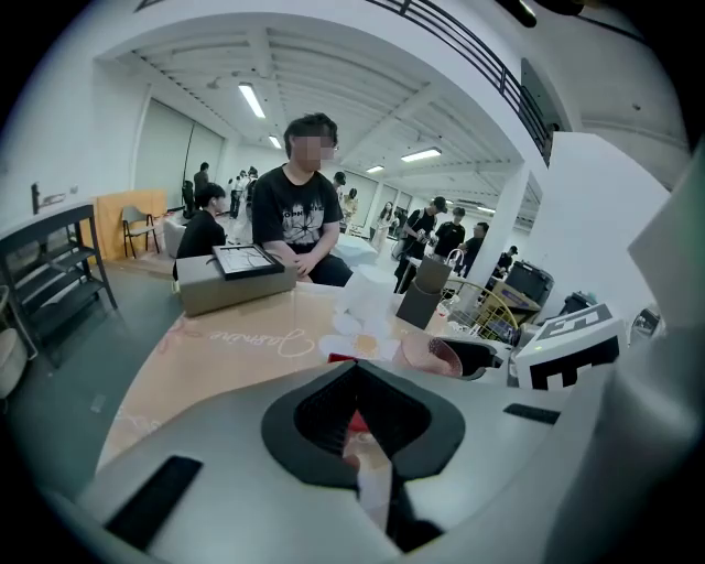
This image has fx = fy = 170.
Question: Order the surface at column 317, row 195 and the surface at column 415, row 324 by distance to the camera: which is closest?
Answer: the surface at column 415, row 324

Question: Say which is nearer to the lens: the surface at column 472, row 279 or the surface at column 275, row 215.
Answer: the surface at column 275, row 215

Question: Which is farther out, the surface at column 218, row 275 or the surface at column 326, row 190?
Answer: the surface at column 326, row 190

